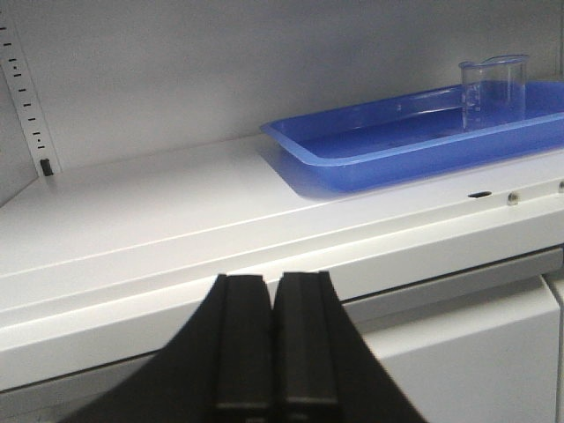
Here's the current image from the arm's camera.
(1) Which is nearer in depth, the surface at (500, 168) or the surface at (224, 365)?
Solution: The surface at (224, 365) is closer to the camera.
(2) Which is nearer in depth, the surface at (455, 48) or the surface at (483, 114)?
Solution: The surface at (483, 114) is closer to the camera.
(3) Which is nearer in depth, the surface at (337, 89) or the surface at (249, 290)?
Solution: The surface at (249, 290) is closer to the camera.
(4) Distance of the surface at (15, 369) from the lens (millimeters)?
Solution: The surface at (15, 369) sits about 228 millimeters away.
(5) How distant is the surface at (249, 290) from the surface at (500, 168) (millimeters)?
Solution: ~303 millimeters
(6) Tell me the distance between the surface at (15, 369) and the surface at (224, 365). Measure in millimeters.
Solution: That's roughly 204 millimeters.
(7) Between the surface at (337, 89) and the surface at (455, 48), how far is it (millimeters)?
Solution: Looks like 207 millimeters.
